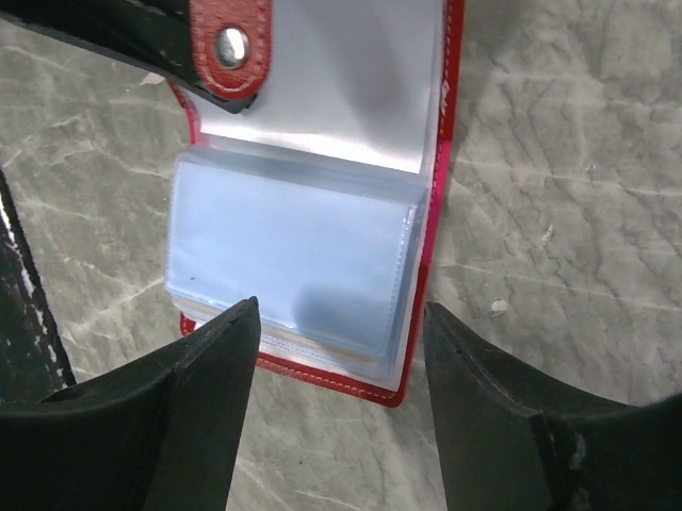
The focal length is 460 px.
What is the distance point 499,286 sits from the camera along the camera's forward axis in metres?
0.16

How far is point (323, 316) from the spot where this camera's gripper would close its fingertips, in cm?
1.4

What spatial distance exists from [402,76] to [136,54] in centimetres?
8.3

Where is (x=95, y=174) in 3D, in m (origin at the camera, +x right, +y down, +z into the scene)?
(-0.112, -0.037, 0.215)

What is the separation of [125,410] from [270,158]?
12.4 cm

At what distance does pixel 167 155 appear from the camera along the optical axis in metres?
0.20

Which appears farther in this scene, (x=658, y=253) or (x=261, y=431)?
(x=261, y=431)

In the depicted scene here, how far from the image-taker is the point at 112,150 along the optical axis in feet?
0.68

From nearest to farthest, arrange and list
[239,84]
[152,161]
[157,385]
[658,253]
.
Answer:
[157,385], [239,84], [658,253], [152,161]

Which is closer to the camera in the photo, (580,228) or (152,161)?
(580,228)

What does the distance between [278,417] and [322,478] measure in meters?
0.03

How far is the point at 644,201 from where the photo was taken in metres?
0.14

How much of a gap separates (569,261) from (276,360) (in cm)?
11.5

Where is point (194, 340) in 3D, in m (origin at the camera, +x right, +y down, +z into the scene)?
(-0.034, 0.019, 0.108)

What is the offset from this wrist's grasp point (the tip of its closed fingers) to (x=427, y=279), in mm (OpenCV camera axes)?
(32, -9, 15)

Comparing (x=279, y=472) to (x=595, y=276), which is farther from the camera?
(x=279, y=472)

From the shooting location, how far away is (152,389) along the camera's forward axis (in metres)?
0.08

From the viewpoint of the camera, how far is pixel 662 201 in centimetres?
13.3

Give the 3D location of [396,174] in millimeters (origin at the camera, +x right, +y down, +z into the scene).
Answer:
(20, -28, 160)

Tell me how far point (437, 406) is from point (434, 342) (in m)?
0.02

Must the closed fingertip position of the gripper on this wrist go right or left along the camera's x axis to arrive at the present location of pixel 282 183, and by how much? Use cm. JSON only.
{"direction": "left", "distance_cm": 2.0}

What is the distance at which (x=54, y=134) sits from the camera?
21.9 cm

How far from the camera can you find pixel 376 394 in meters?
0.18

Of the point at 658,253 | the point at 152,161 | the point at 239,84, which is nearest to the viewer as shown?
the point at 239,84

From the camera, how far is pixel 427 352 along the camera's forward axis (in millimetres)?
138

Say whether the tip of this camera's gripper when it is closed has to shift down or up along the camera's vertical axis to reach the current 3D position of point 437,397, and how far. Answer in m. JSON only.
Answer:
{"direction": "down", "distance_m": 0.020}

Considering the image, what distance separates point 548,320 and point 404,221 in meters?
0.06
